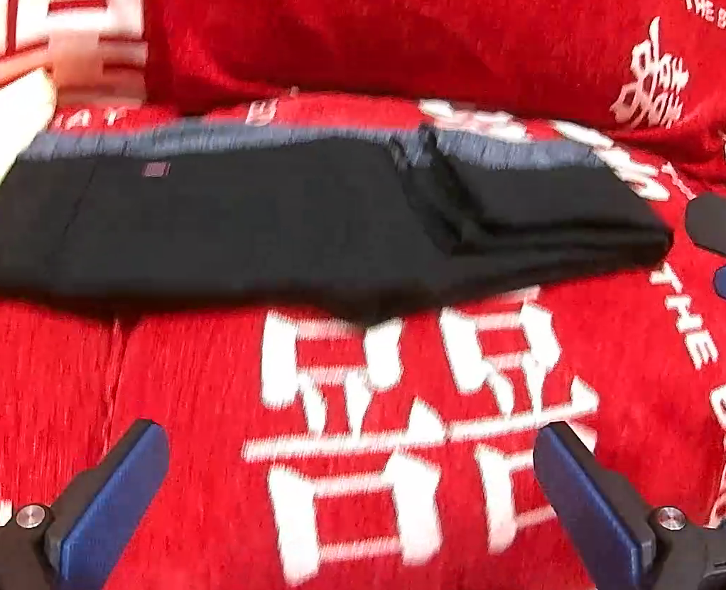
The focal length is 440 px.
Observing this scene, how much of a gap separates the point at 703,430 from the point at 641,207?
198 millimetres

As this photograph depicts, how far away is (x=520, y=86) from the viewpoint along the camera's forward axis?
0.507 meters

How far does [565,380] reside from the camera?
0.850 ft

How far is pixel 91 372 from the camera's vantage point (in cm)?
23.2

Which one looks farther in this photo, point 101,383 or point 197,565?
point 101,383

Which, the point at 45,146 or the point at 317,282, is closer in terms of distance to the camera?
the point at 317,282

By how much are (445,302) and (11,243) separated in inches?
11.91

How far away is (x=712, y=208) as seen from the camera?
112 millimetres

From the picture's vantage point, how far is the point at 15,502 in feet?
0.544

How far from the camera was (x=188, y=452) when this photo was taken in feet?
0.678

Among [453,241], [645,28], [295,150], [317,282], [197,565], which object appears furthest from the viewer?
[645,28]

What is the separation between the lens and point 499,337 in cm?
26.9

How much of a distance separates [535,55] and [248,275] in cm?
46.9

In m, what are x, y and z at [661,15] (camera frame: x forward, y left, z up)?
(0.454, -0.463, 0.428)

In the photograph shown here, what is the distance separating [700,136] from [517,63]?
1.331 ft

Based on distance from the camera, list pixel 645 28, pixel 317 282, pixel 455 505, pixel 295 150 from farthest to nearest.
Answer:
pixel 645 28
pixel 295 150
pixel 317 282
pixel 455 505

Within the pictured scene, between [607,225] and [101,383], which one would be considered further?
[607,225]

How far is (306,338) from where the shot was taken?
249 millimetres

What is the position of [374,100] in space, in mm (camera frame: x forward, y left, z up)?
(495, -15, 235)

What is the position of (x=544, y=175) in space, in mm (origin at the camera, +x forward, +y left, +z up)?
(338, -153, 101)

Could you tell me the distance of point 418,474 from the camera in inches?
8.52

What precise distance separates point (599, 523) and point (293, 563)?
0.170 m

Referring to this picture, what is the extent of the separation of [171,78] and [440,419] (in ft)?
1.518
